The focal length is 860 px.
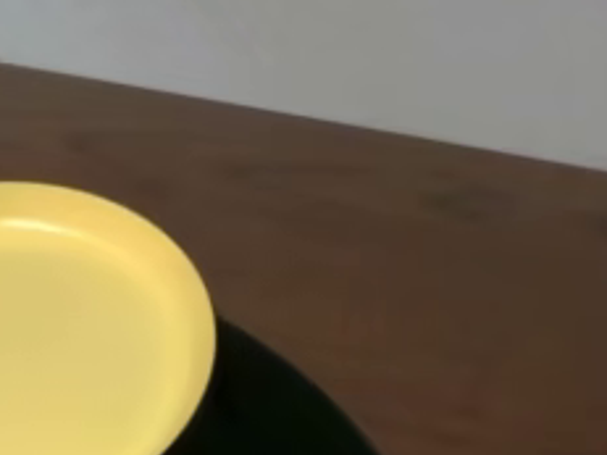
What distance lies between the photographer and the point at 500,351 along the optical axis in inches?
16.63

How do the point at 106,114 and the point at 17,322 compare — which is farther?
the point at 106,114

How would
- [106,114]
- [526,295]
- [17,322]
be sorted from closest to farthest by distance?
[17,322] → [526,295] → [106,114]

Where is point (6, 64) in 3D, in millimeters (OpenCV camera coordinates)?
(-231, -127, 633)

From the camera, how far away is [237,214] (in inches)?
19.40

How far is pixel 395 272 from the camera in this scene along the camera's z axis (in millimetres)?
467

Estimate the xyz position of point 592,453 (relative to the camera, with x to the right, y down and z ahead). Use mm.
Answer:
(114, 91, 372)

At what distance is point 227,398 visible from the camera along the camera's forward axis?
1.141 ft

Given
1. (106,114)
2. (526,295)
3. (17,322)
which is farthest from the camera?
(106,114)

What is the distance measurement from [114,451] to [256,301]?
130 mm

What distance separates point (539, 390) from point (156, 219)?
8.34 inches

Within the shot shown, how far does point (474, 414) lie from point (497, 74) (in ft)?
0.956

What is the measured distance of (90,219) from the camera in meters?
0.390

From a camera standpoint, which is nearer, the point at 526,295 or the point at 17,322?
the point at 17,322

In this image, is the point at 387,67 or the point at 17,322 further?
the point at 387,67

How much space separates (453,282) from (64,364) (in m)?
0.217

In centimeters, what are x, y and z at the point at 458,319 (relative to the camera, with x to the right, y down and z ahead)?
(7.3, 4.5, 43.8)

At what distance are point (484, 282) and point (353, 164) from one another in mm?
136

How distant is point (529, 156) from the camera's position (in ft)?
2.048

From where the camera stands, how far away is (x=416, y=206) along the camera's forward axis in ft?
1.747

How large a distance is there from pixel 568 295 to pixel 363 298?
112 millimetres

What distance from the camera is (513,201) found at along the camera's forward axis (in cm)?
55.9

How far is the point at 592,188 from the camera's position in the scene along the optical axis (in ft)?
1.939
